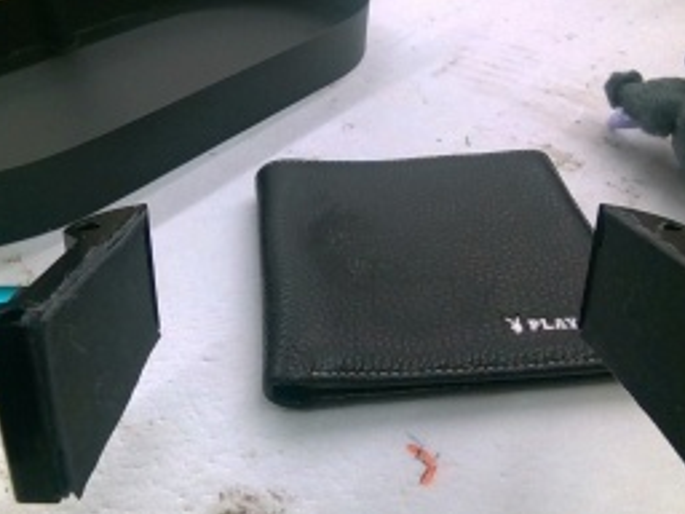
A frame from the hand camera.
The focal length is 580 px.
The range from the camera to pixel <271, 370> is 15.4 cm.
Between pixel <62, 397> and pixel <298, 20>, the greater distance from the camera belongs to pixel <298, 20>.
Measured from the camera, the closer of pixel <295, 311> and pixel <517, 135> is pixel <295, 311>.
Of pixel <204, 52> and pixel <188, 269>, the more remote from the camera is pixel <204, 52>.
